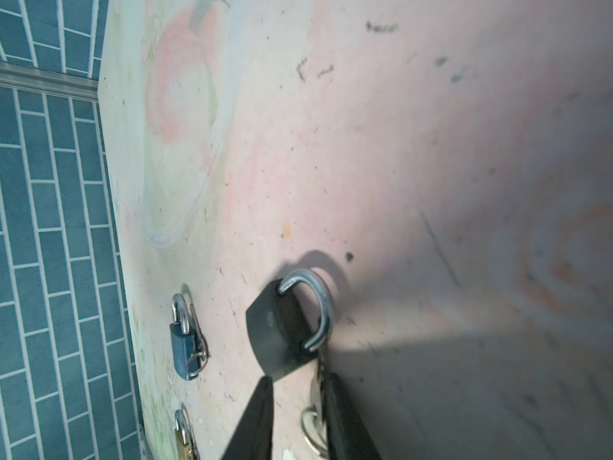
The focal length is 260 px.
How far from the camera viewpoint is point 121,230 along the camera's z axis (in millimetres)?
486

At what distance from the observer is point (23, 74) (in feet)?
1.594

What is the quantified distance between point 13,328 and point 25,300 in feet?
0.163

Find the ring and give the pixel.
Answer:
(309,431)

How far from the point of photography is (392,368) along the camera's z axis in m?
0.076

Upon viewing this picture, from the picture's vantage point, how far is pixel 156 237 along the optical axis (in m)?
0.279

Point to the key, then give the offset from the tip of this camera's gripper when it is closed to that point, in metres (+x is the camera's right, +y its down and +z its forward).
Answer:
[318, 382], offset (0.009, 0.000, 0.005)

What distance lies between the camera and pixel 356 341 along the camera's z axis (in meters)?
0.085

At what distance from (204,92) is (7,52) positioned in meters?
0.601

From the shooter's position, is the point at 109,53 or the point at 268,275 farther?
the point at 109,53

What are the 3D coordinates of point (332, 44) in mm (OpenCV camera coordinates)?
(8, -53, 82)

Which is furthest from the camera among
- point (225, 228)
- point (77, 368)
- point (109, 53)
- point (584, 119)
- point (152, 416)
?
point (77, 368)

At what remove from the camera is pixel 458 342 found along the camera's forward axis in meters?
0.063

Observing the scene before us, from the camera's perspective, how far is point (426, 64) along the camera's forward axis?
64 mm

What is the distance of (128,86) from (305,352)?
0.360 meters

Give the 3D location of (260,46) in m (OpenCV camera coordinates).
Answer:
(-0.019, -0.071, 0.109)

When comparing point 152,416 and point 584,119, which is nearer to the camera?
point 584,119

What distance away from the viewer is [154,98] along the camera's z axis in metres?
0.229

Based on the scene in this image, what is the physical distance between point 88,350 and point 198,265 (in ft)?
1.893
